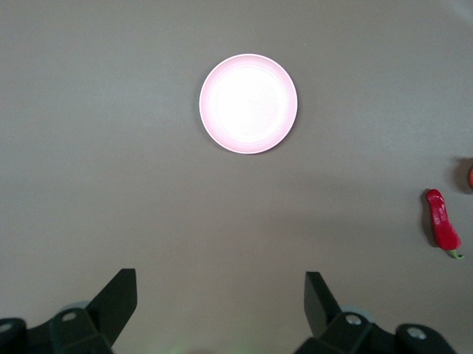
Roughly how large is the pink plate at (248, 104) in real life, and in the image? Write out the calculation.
Real span ≈ 20.0 cm
Edge pixels: (248, 54), (248, 154)
Span in pixels = 154 − 54 = 100 px
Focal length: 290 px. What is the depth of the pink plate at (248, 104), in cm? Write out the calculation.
Depth = focal length × real span / span in pixels = 290 × 20.0 / 100 = 58.0 cm
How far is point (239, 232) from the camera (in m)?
0.647
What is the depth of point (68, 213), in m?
0.654
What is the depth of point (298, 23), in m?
0.575
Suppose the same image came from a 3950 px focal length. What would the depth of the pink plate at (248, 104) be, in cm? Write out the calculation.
Depth = focal length × real span / span in pixels = 3950 × 20.0 / 100 = 790.0 cm
